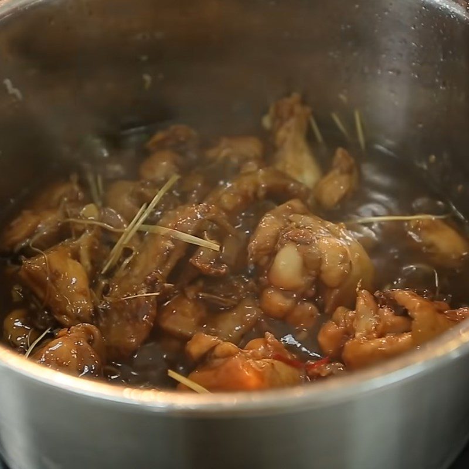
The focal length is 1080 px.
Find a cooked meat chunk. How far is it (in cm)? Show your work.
Pixel: (245, 366)
Endpoints: (179, 385), (300, 370)
Size in pixels = sqrt((300 - 179)^2 + (385 - 370)^2) = 122 px
Actual size: about 4.6 cm
Distance = focal length * actual size / size in pixels = 1080 * 4.6 / 122 = 40.7 cm
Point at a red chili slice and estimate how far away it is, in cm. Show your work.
Pixel: (288, 361)
Endpoints: (273, 356), (303, 366)
Size in pixels = sqrt((303 - 273)^2 + (366 - 356)^2) = 32 px
Actual size: about 1.3 cm
Distance = focal length * actual size / size in pixels = 1080 * 1.3 / 32 = 43.9 cm
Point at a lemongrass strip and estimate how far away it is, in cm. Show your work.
Pixel: (396, 218)
Endpoints: (345, 221), (448, 216)
Size in pixels = sqrt((448 - 345)^2 + (221 - 216)^2) = 103 px
Actual size: about 5.0 cm
Distance = focal length * actual size / size in pixels = 1080 * 5.0 / 103 = 52.4 cm
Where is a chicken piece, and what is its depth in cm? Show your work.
Pixel: (148, 279)
Endpoints: (108, 353), (201, 203)
Size in pixels = sqrt((201 - 108)^2 + (353 - 203)^2) = 176 px
Actual size: about 7.8 cm
Distance = focal length * actual size / size in pixels = 1080 * 7.8 / 176 = 47.9 cm
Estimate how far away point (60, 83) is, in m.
0.543
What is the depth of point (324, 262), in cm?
46.0
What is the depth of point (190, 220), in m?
0.488
